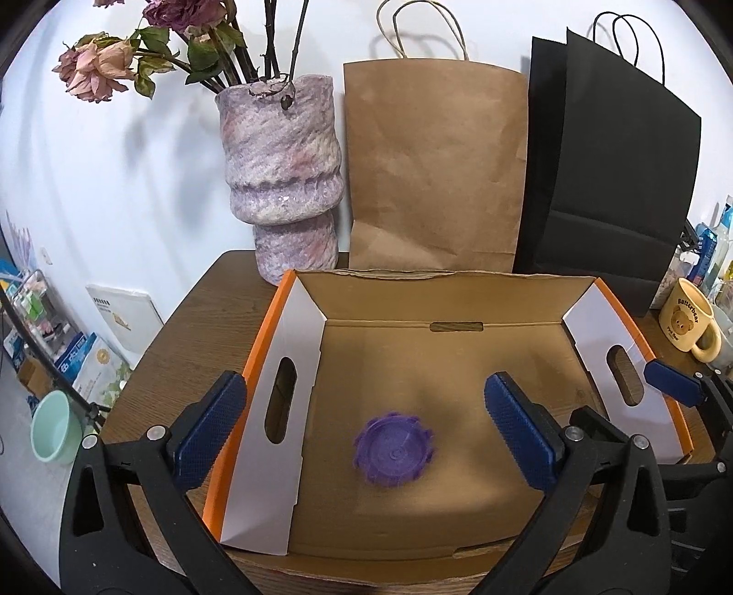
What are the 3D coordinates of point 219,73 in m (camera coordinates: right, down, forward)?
(-0.137, -0.204, 0.180)

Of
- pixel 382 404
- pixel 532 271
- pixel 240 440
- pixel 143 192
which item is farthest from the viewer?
pixel 143 192

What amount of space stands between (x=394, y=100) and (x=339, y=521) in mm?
365

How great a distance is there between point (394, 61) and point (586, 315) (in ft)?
1.097

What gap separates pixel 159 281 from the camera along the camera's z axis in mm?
528

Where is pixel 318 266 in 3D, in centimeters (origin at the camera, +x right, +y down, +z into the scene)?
(-5.3, -2.8, 32.5)

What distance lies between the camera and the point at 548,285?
0.788ft

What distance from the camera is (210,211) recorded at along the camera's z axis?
40.2cm

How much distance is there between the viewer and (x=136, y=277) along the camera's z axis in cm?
53.5

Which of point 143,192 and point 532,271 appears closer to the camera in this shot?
point 532,271

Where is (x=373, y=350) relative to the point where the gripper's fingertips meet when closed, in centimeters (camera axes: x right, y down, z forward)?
(0.9, 2.1, 12.6)

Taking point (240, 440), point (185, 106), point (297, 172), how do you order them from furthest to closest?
1. point (185, 106)
2. point (297, 172)
3. point (240, 440)

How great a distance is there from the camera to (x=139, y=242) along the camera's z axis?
465 millimetres

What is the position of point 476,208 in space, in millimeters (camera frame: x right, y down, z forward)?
(120, -88, 278)

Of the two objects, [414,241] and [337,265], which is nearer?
[414,241]

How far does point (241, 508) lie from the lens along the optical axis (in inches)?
4.12

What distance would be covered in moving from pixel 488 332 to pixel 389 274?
12.3 centimetres

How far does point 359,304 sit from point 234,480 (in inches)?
7.42

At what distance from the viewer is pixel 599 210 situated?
0.212 meters

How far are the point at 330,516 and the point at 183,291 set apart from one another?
56.6 centimetres

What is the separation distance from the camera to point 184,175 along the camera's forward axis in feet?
1.198

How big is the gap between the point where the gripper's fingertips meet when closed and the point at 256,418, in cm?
7.8

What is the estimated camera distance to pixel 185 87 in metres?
0.272

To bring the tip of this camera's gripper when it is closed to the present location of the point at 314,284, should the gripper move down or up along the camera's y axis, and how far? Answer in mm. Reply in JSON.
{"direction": "up", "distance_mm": 40}

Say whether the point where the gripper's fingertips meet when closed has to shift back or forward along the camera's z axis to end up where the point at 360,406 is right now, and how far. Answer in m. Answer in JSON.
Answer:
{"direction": "forward", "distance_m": 0.082}

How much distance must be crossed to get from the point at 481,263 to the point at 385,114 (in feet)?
0.647

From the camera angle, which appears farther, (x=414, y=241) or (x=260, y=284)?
(x=260, y=284)
